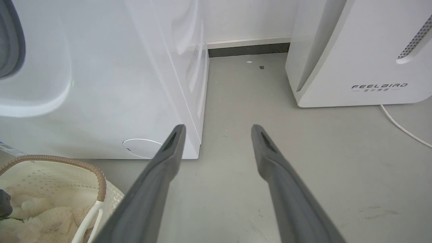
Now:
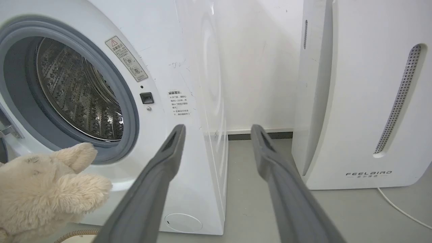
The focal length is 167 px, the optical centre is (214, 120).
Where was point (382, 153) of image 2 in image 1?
[408, 57]
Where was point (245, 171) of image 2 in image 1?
[227, 91]
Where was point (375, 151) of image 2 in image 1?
[399, 55]
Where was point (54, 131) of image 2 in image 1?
out of view
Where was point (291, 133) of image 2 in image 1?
[287, 44]
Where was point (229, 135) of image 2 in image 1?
[210, 50]
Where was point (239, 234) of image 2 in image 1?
[217, 157]
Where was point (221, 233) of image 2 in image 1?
[196, 156]
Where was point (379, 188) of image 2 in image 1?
[382, 105]
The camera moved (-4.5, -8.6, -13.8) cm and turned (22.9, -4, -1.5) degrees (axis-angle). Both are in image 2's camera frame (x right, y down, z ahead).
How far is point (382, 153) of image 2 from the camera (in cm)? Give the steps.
Same point in image 1: (408, 57)
Lens distortion: too large to triangulate
Depth by eye ≈ 48.0 cm
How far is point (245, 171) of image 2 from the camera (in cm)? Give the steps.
Same point in image 1: (227, 91)
Lens distortion: small
Without the rotation = (227, 91) rotated by (-22.9, 4, 1.5) degrees = (239, 159)
Disparity in y = 159 - 171 = -12 px
Pixels from centre = 159 - 120 = 39 px
Depth = (focal length * move down - pixels from centre * move ahead) / disparity = (167 * (-8.6) - 39 * (-13.8)) / (-12) = (-1436.2 - (-538.2)) / (-12) = -898 / (-12) = 74.8 cm
